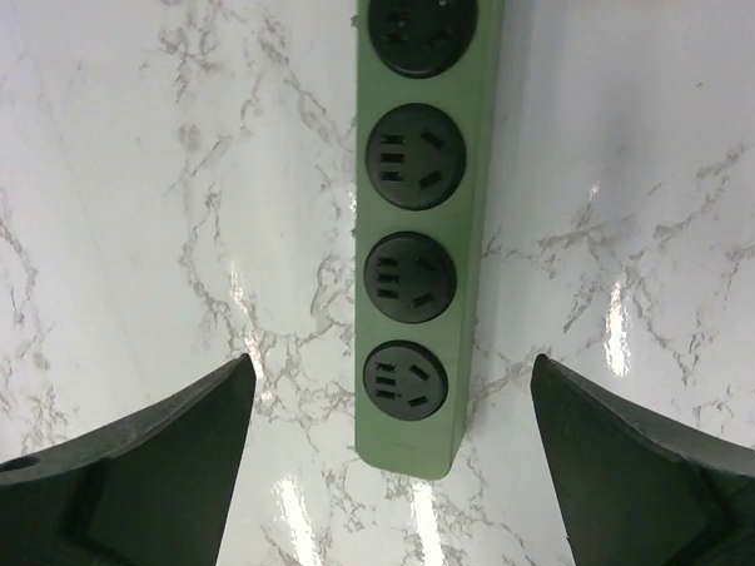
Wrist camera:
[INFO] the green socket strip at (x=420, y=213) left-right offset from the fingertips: right: 0.4in
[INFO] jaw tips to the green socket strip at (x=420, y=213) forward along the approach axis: 2.4in
